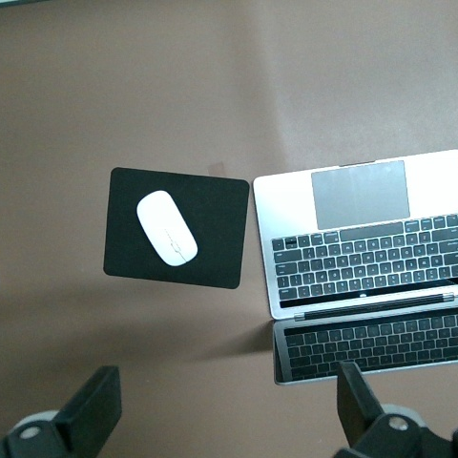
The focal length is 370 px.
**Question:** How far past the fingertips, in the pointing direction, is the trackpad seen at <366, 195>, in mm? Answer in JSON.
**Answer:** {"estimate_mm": 376}

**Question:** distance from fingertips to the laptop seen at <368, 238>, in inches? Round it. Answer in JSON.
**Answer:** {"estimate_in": 16}

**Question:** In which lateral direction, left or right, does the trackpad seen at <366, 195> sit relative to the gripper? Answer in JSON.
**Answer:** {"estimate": "right"}

